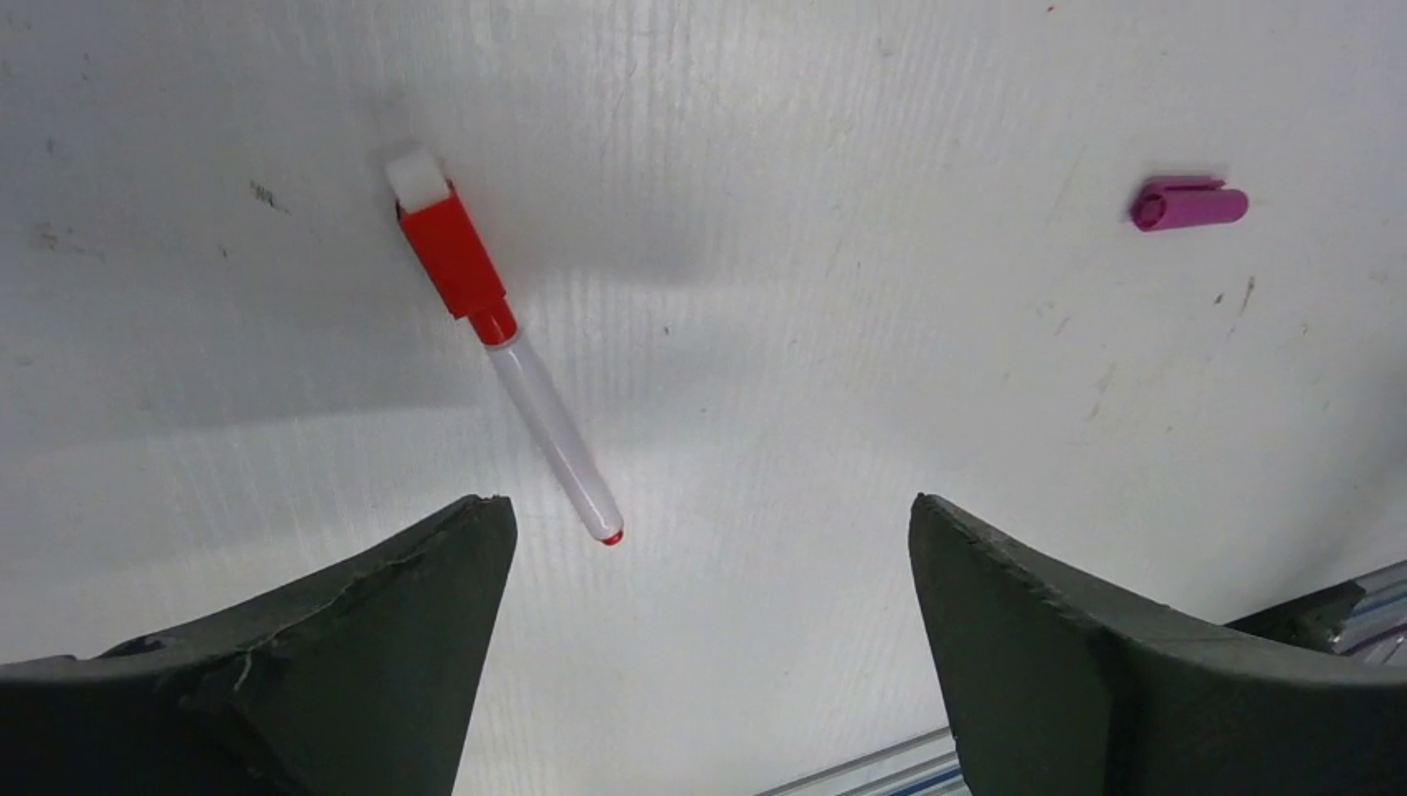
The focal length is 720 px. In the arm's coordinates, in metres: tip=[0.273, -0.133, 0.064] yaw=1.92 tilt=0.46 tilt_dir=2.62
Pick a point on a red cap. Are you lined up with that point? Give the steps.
Red cap: at (452, 259)
Where the gripper would land: (644, 380)
Offset right in the image ≈ -0.041 m
Offset up in the image ≈ 0.044 m
Image right, in the arm's axes = (cos(yaw), sin(yaw)) = (cos(1.92), sin(1.92)) = (-0.342, 0.940)
Image up, in the arm's axes = (-sin(yaw), cos(yaw)) = (-0.940, -0.342)
Move = offset right * image right + offset up * image up = -0.041 * (-0.342, 0.940) + 0.044 * (-0.940, -0.342) = (-0.027, -0.054) m
New position = tip + move = (0.273, -0.133) + (-0.027, -0.054) = (0.246, -0.187) m
Length of the move = sqrt((-0.027)^2 + (-0.054)^2) = 0.060 m
Lined up (within 0.02 m)? 0.060 >= 0.02, so no
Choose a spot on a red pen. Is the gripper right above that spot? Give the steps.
Red pen: at (543, 410)
Where the gripper would land: (644, 380)
Offset right in the image ≈ -0.027 m
Offset up in the image ≈ -0.002 m
Image right, in the arm's axes = (cos(yaw), sin(yaw)) = (cos(1.92), sin(1.92)) = (-0.342, 0.940)
Image up, in the arm's axes = (-sin(yaw), cos(yaw)) = (-0.940, -0.342)
Move = offset right * image right + offset up * image up = -0.027 * (-0.342, 0.940) + (-0.002) * (-0.940, -0.342) = (0.011, -0.025) m
New position = tip + move = (0.273, -0.133) + (0.011, -0.025) = (0.284, -0.158) m
Length of the move = sqrt(0.011^2 + (-0.025)^2) = 0.027 m
Lined up (within 0.02 m)? 0.027 >= 0.02, so no
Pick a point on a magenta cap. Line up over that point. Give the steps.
Magenta cap: at (1188, 204)
Where the gripper would land: (644, 380)
Offset right in the image ≈ 0.173 m
Offset up in the image ≈ 0.028 m
Image right, in the arm's axes = (cos(yaw), sin(yaw)) = (cos(1.92), sin(1.92)) = (-0.342, 0.940)
Image up, in the arm's axes = (-sin(yaw), cos(yaw)) = (-0.940, -0.342)
Move = offset right * image right + offset up * image up = 0.173 * (-0.342, 0.940) + 0.028 * (-0.940, -0.342) = (-0.085, 0.153) m
New position = tip + move = (0.273, -0.133) + (-0.085, 0.153) = (0.188, 0.020) m
Length of the move = sqrt((-0.085)^2 + 0.153^2) = 0.175 m
Lined up before the move (within 0.02 m)? 0.175 >= 0.02, so no
